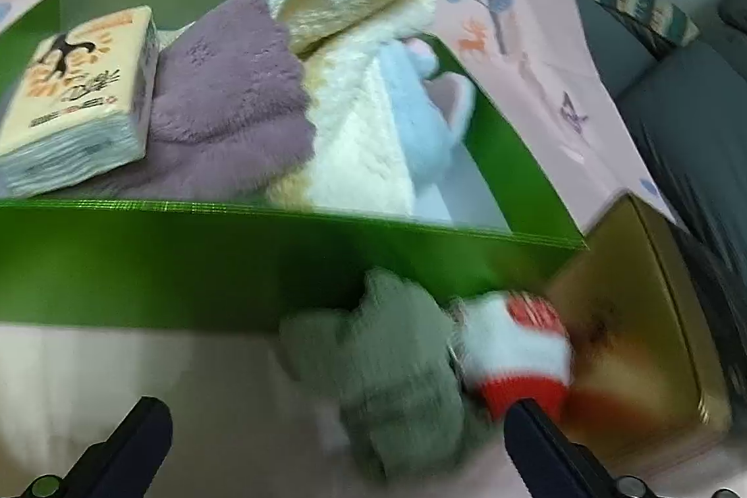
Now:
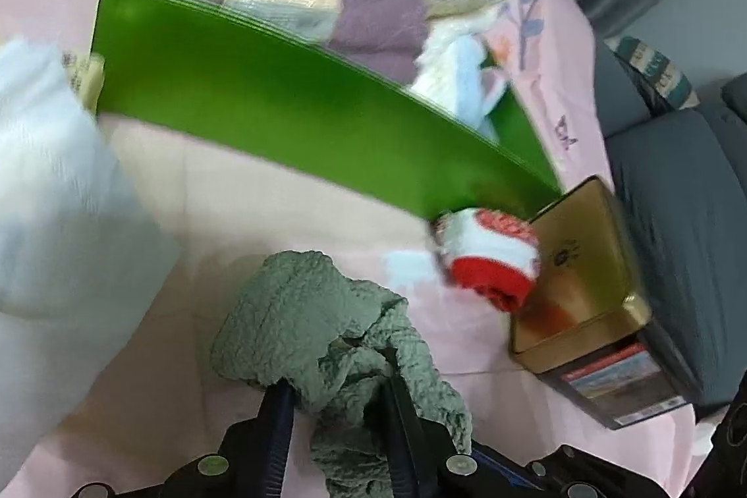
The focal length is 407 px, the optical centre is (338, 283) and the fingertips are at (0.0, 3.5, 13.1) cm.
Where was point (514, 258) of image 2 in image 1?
[543, 362]
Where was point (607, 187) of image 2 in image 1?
[641, 205]
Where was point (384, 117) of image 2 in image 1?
[252, 234]
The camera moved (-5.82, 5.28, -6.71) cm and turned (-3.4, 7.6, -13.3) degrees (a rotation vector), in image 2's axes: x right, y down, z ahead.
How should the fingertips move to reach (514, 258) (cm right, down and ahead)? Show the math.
In image 1: (543, 362)
Lens distortion: too large to triangulate
Depth: about 21.9 cm
Right of the camera: about 10.2 cm
Down from the camera: about -1.4 cm
Offset = (right, down, depth) - fingertips = (10.2, -1.4, 21.9) - (0.0, 3.5, 13.1) = (10.2, -4.9, 8.8) cm
If I closed now, would that point be between the fingertips? no
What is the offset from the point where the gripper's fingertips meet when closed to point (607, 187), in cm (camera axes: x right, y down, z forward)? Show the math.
In image 1: (641, 205)
Lens distortion: too large to triangulate
Depth: about 23.7 cm
Right of the camera: about 19.1 cm
Down from the camera: about -6.8 cm
Offset = (right, down, depth) - fingertips = (19.1, -6.8, 23.7) - (0.0, 3.5, 13.1) = (19.1, -10.3, 10.6) cm
If I closed now, would that point be between the fingertips? no
